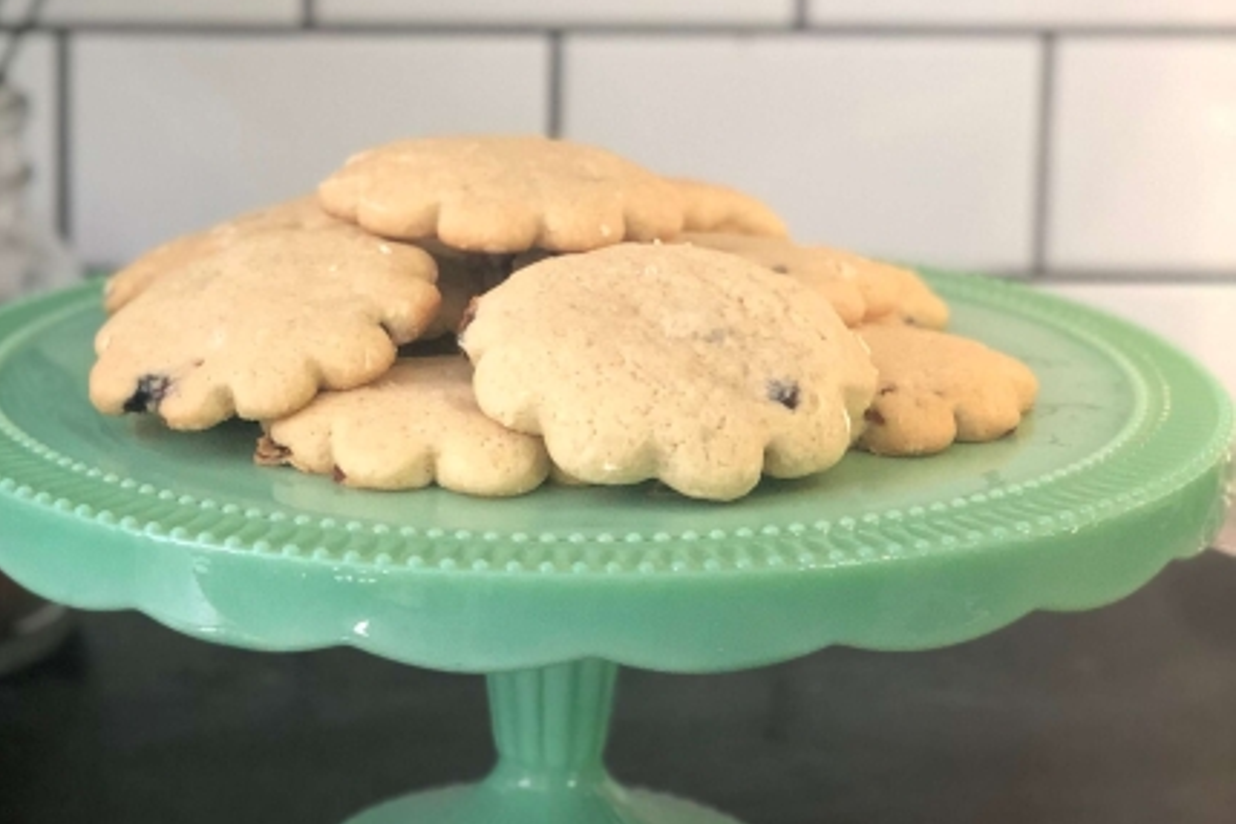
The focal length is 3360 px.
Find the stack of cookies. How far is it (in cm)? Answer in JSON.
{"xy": [540, 329], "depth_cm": 65.6}
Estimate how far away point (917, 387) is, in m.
0.68
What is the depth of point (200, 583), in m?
0.63
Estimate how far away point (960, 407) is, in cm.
67.7
